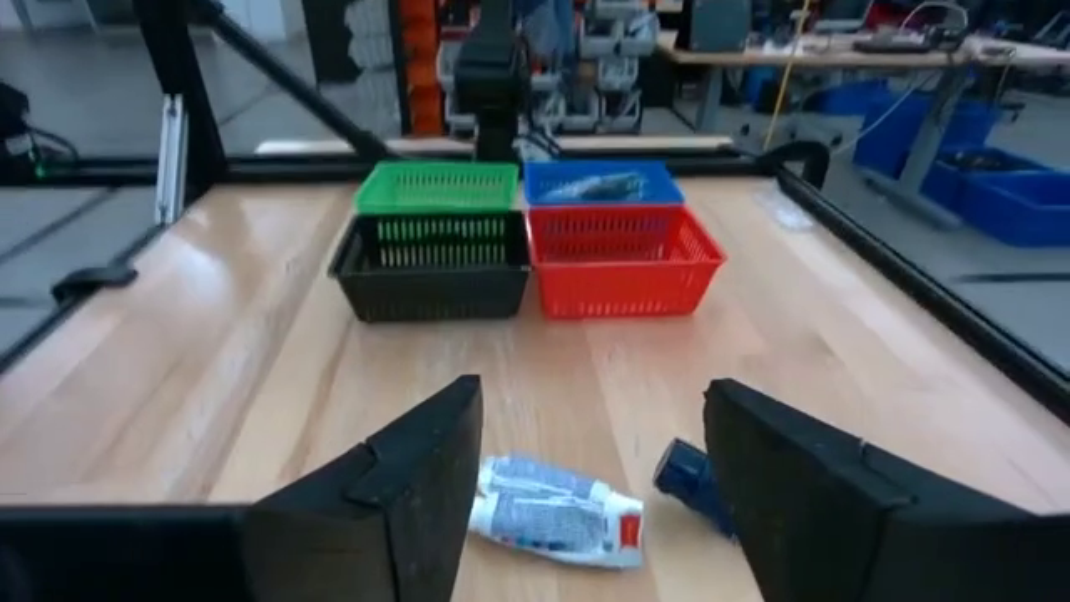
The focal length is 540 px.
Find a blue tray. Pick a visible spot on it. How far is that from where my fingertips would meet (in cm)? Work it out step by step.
Where the fingertips would meet: pixel (591, 398), depth ≈ 10.9 cm
Blue tray: pixel (552, 174), depth ≈ 57.1 cm
Ahead = object depth - fingertip depth = 57.1 - 10.9 = 46.2 cm
Right of the fingertips ≈ 0.4 cm
Down from the fingertips ≈ -15.6 cm
Distance = √(ahead² + right² + down²) = √(46.2² + 0.4² + (-15.6)²) = 48.8 cm
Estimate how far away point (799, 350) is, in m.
0.41
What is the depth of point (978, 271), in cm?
216.1
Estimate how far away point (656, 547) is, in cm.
27.6
